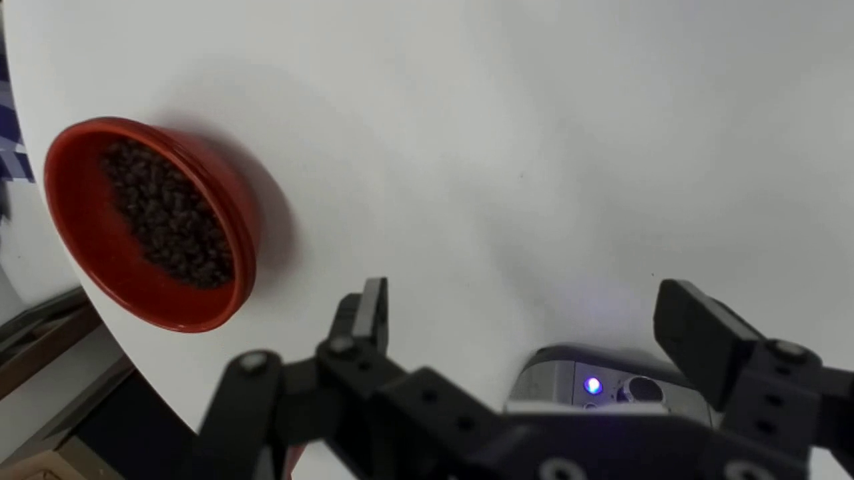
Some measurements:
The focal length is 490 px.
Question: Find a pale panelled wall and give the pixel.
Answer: This image doesn't seem to have a pale panelled wall in it.

